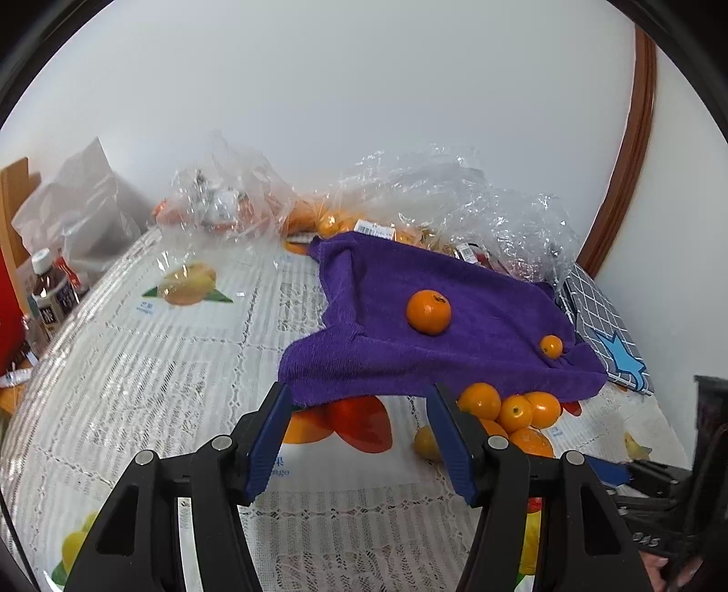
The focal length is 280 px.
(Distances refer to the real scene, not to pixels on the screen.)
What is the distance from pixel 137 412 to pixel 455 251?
17.03 inches

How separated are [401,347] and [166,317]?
0.186 metres

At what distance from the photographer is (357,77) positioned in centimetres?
32.6

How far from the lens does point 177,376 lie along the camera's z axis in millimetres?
153

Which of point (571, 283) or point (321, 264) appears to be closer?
point (321, 264)

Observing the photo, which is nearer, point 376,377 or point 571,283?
point 376,377

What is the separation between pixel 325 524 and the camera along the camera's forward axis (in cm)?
11.1

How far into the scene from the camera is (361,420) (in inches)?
6.72

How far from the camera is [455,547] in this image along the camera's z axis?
4.29 inches

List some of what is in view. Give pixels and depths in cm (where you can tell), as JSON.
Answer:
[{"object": "grey bag", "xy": [78, 214]}, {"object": "smaller orange", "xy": [551, 347], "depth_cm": 27.0}, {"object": "purple towel", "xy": [455, 328], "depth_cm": 28.1}, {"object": "tablecloth", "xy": [159, 364], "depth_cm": 15.4}, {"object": "yellow-brown fruit", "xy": [425, 442], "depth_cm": 15.2}]

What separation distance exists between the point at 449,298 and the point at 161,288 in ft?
1.048

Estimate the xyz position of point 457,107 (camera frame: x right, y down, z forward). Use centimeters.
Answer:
(17.2, -36.7, 37.0)

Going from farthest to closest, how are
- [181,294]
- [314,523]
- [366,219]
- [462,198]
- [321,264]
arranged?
[462,198] > [366,219] > [321,264] > [181,294] > [314,523]

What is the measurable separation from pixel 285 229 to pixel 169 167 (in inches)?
11.10

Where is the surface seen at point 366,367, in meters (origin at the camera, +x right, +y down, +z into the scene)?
(0.004, 0.033, 0.176)

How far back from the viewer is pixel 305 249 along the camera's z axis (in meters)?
0.342

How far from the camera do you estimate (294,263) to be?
30.8 cm

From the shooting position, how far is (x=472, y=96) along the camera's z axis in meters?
0.356
